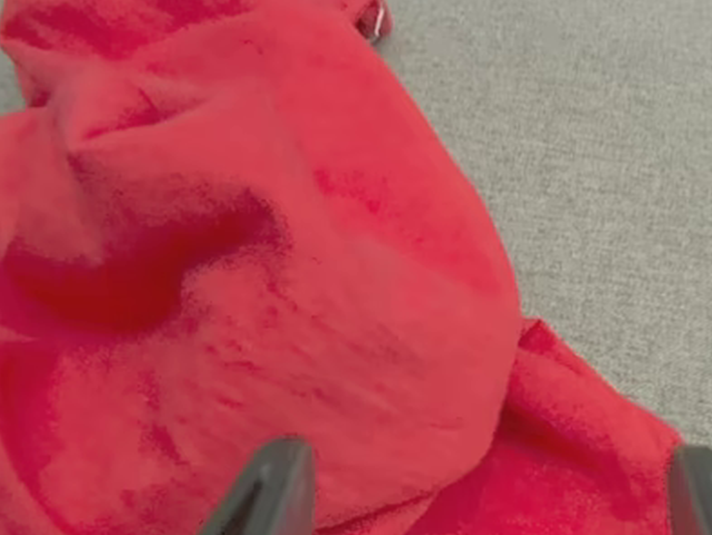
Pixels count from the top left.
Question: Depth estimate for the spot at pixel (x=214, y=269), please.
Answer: Seen from the camera, the spot at pixel (x=214, y=269) lies at a depth of 14.5 cm.

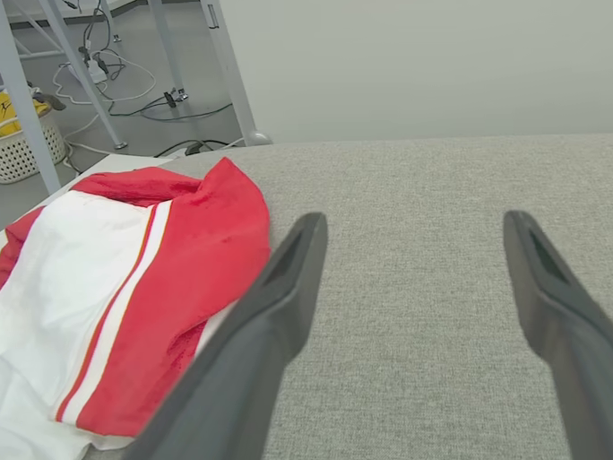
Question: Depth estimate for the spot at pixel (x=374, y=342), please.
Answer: Seen from the camera, the spot at pixel (x=374, y=342) lies at a depth of 26.1 cm.

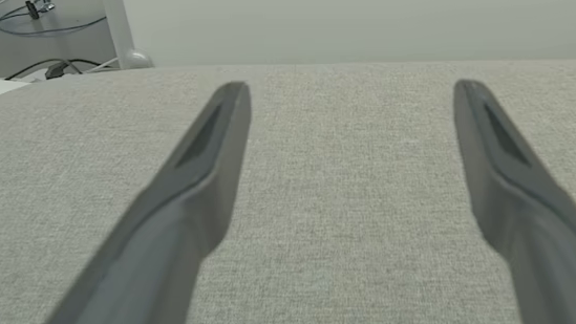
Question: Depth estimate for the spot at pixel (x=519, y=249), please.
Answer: Seen from the camera, the spot at pixel (x=519, y=249) lies at a depth of 7.6 cm.

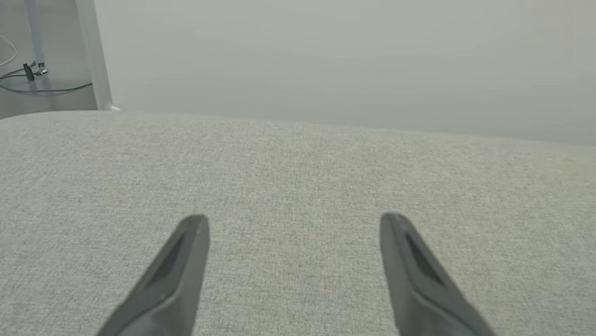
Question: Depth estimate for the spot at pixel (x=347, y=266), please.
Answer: Seen from the camera, the spot at pixel (x=347, y=266) lies at a depth of 25.5 cm.

